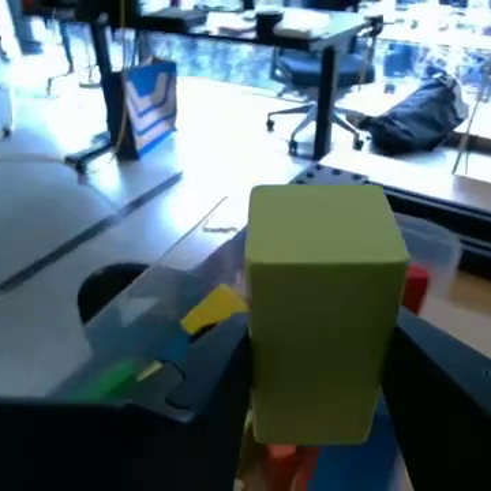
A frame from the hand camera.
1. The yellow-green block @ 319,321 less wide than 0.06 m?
yes
